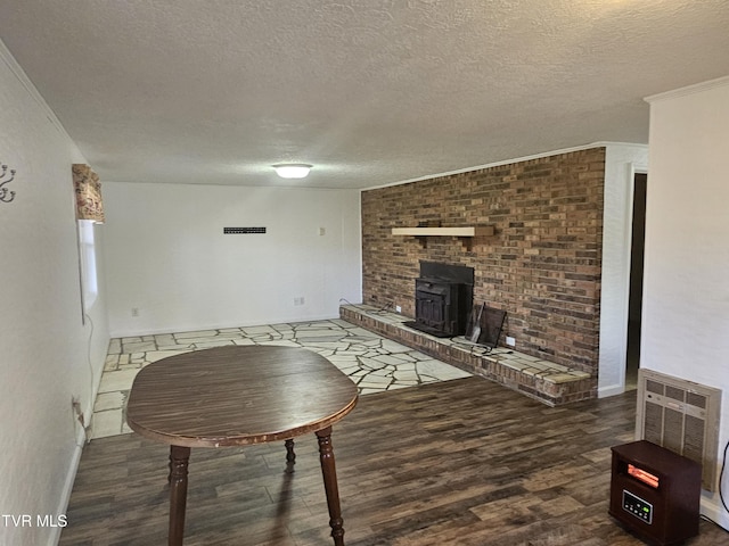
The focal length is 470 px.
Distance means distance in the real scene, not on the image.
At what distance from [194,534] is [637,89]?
3038mm

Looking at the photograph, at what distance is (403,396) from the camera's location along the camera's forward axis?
406 cm

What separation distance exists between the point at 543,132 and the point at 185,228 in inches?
197

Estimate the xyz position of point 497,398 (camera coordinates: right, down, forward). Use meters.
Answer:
(1.13, 1.07, 3.98)

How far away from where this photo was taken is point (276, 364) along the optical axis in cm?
253

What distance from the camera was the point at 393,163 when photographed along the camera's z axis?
15.3ft

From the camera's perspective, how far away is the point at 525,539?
7.14ft

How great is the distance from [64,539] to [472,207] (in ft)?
14.4

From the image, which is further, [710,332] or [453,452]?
[453,452]

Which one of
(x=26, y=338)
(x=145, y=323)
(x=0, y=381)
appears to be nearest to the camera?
(x=0, y=381)

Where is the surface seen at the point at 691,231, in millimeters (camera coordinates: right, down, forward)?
(1629, -207, 2330)

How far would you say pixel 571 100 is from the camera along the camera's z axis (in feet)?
8.14

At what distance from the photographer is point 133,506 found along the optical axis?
2459 mm

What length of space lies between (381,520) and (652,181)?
226 centimetres

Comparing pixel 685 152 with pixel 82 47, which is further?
pixel 685 152

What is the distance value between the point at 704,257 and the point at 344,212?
5.72m

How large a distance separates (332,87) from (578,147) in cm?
253

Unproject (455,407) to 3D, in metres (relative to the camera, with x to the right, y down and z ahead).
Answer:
(0.73, 1.09, 3.80)

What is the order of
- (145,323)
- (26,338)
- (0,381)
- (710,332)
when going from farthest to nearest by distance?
(145,323)
(710,332)
(26,338)
(0,381)

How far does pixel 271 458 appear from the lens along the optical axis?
9.86 feet

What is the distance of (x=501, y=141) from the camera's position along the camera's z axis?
360 cm

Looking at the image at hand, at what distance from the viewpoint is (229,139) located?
3.40 metres

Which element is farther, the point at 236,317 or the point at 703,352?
the point at 236,317
